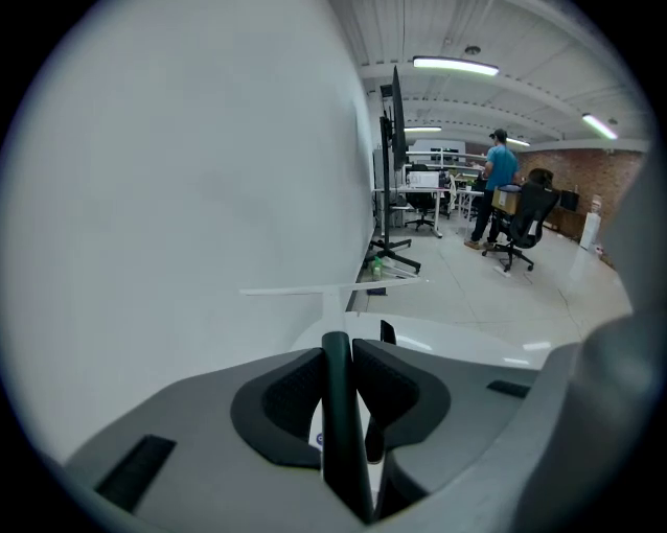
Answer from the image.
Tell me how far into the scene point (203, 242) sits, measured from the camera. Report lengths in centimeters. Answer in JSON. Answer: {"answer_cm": 21.5}
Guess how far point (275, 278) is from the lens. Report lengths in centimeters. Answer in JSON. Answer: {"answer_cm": 39.6}
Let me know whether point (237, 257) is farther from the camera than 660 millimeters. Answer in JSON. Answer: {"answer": false}
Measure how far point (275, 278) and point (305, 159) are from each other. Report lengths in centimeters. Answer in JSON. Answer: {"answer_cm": 41.5}
